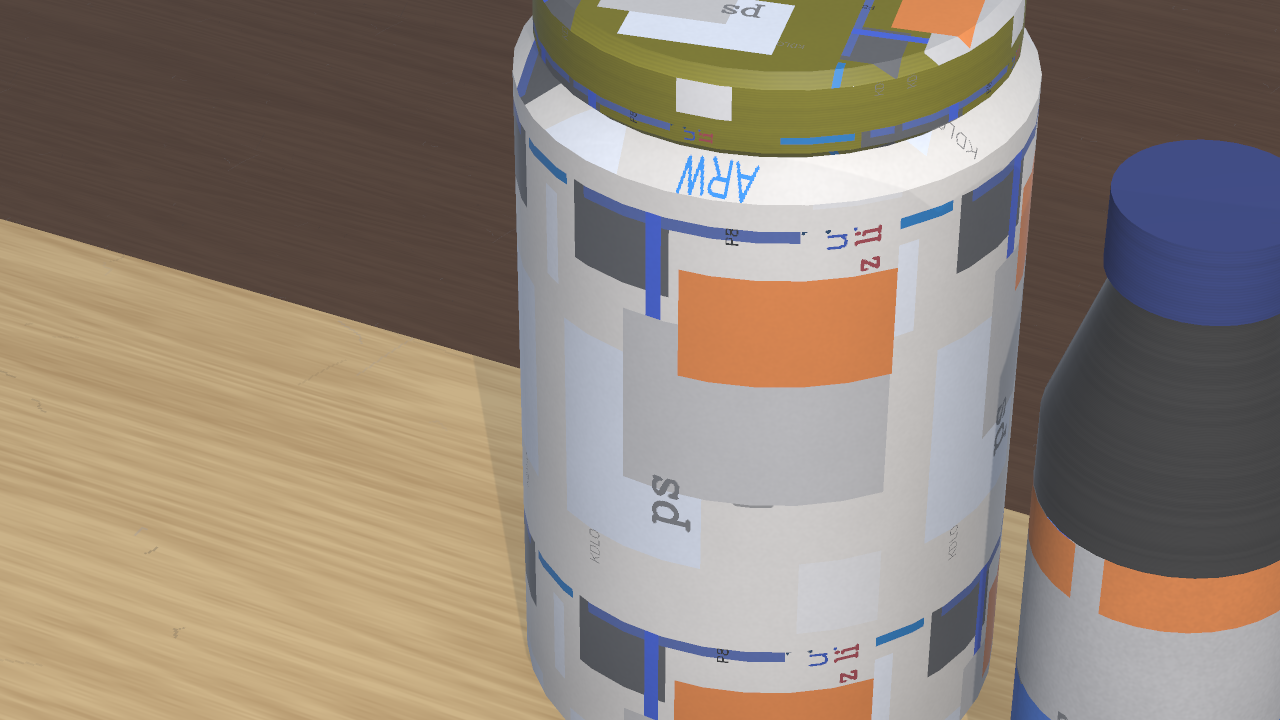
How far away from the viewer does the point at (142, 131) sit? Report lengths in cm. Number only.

233

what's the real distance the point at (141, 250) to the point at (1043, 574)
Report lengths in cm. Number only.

175

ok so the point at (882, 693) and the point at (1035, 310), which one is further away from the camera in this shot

point at (1035, 310)

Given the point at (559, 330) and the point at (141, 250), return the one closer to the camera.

point at (559, 330)

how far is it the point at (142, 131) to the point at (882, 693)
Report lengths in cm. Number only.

184

